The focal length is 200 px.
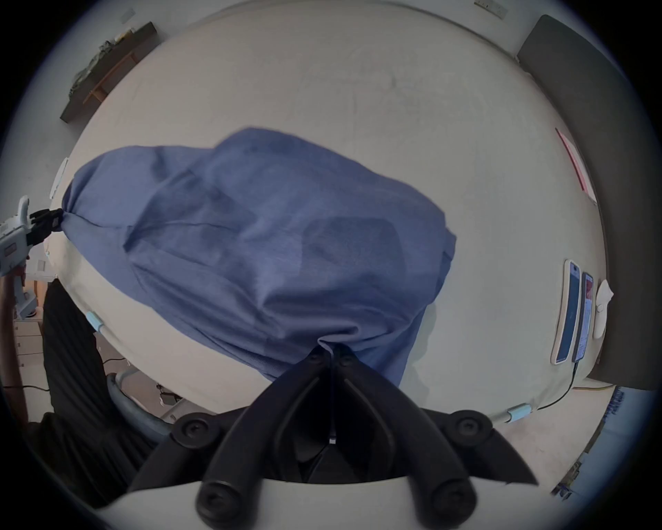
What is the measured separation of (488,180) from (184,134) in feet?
1.170

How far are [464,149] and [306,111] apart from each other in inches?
6.93

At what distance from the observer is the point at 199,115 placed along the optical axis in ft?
0.533

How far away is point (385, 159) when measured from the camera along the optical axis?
16.1 cm

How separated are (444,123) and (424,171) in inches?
3.39

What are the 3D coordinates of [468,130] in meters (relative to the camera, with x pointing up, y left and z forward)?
(0.165, -0.169, 0.163)

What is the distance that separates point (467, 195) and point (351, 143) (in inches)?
4.90

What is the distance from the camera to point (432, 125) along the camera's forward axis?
0.162 meters

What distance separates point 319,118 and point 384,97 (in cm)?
8.6

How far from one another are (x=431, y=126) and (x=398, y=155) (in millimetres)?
66

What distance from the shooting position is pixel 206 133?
0.527 feet

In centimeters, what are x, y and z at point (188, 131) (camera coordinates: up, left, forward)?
(16.4, 17.4, 16.0)

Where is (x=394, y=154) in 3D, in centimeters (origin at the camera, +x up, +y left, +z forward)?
(10.5, -6.1, 16.1)

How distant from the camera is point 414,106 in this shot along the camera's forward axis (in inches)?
6.49

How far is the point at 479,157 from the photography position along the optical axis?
0.158 metres

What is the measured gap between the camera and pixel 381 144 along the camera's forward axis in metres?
0.161

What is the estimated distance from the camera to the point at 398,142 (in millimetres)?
161

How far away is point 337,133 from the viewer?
0.161 meters
